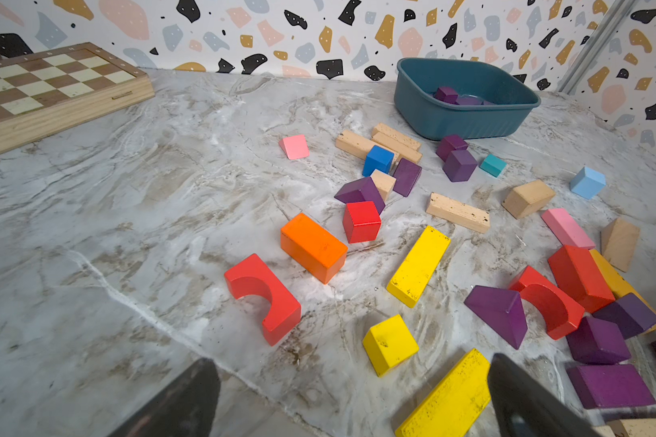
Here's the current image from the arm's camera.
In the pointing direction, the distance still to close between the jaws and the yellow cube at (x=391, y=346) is 69 mm.
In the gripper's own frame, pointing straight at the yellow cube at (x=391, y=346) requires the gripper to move down.
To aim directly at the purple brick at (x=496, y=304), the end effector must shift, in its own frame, down.
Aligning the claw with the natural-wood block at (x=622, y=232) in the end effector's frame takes 342 mm right and 86 mm down.
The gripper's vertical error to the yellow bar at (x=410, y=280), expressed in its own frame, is 72 mm down.
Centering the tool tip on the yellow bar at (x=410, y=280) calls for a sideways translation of 51 mm right.
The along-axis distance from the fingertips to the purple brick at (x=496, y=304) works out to 118 mm.
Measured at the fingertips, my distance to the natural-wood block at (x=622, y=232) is 425 mm.
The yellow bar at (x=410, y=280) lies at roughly 246 mm from the camera.
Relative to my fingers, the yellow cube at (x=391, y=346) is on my right.
